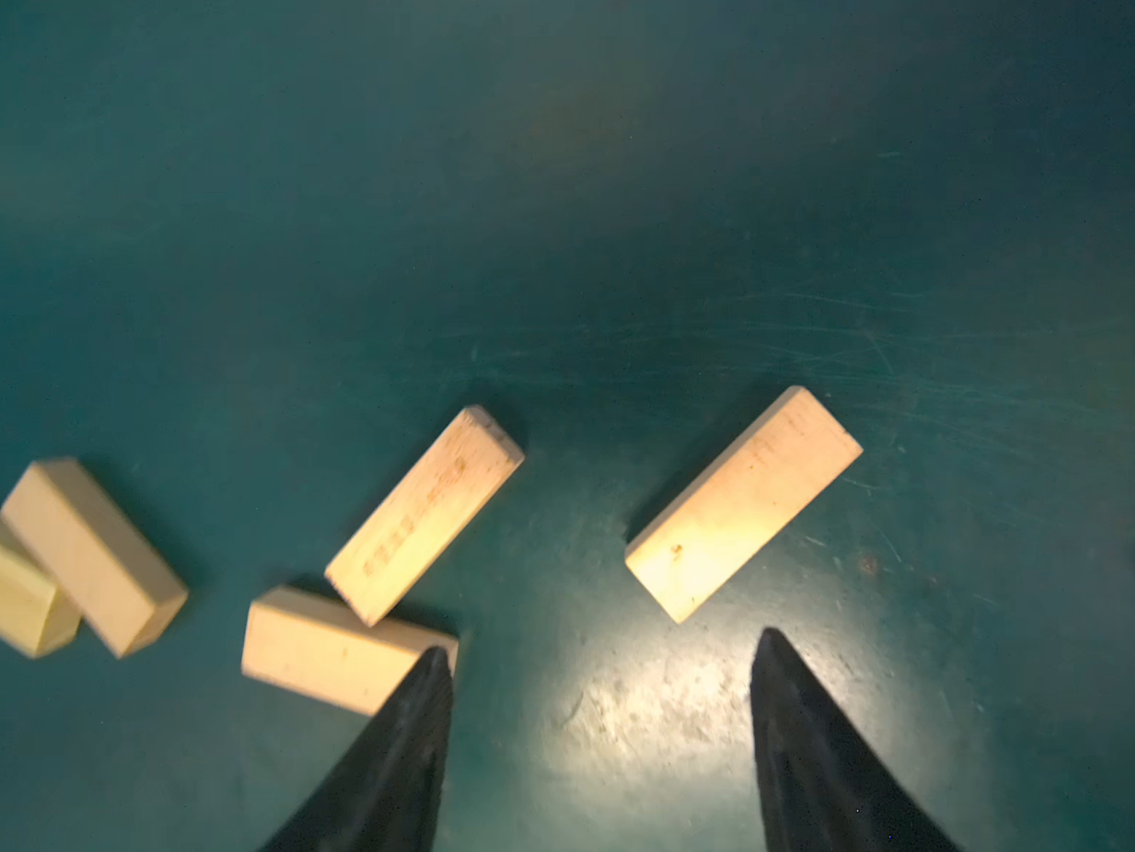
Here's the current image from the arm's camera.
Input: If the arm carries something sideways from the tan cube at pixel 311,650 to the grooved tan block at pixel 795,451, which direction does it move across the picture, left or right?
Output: right
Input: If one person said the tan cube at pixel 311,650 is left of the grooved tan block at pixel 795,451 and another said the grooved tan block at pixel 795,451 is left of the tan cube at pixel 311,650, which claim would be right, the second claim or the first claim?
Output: the first claim
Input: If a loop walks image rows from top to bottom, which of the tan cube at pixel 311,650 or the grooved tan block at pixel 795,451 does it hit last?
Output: the tan cube
